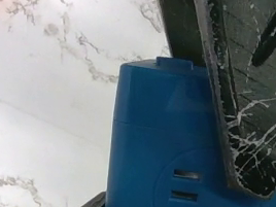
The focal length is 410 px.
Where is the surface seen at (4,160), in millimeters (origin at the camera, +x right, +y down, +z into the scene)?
(-115, 50, 371)

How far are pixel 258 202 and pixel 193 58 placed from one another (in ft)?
0.24

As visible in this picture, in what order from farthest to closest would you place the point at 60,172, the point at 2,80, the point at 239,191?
the point at 2,80 → the point at 60,172 → the point at 239,191

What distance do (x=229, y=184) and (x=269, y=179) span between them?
11mm

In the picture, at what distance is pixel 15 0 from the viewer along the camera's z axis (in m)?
0.42

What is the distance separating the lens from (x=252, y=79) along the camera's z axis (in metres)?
0.09

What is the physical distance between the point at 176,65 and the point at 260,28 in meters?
0.03

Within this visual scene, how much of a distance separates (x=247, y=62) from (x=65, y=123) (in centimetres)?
30.2

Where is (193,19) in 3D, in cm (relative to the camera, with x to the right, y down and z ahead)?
(2.2, -3.3, 16.2)

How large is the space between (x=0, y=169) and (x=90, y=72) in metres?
0.12

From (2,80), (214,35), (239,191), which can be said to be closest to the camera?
(214,35)

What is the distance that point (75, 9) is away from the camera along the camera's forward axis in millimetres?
415

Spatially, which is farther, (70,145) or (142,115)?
(70,145)

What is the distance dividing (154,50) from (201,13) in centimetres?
30.6

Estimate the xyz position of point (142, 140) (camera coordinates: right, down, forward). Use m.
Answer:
(0.001, 0.010, 0.115)

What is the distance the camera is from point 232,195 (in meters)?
0.11

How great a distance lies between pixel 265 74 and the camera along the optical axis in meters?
0.09

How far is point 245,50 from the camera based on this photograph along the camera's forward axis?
9.1cm

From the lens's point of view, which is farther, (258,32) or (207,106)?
(207,106)

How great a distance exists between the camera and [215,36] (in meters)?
0.09

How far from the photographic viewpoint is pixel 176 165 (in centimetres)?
11.3

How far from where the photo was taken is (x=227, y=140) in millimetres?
96

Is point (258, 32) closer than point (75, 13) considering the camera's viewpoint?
Yes
